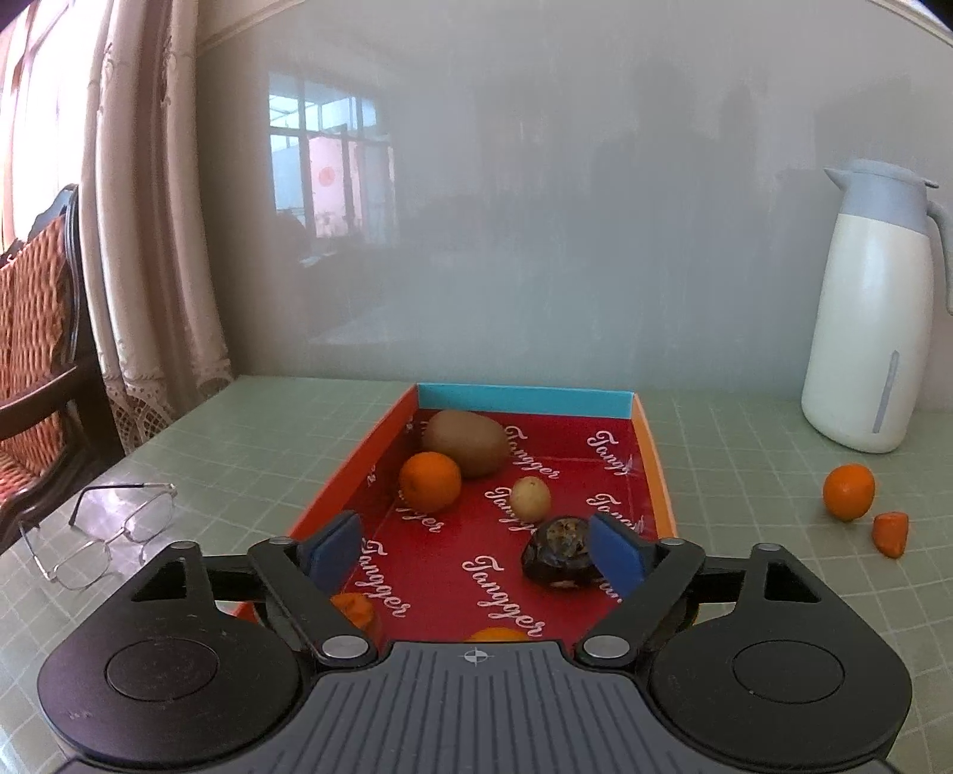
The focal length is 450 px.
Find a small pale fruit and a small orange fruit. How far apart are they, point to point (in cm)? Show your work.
Small pale fruit: pixel (530, 501), depth ~ 26.0 cm
Small orange fruit: pixel (428, 479), depth ~ 27.0 cm
Offset across the image ~ 6.2 cm
Depth offset = 27.0 - 26.0 = 1.0 cm
Distance = sqrt(offset across the image**2 + depth offset**2) = sqrt(6.2**2 + 1.0**2) = 6.3 cm
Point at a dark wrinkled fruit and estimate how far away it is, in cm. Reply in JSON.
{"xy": [554, 560], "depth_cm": 21.1}
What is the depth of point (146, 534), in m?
0.257
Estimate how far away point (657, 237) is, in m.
0.399
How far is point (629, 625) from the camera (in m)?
0.067
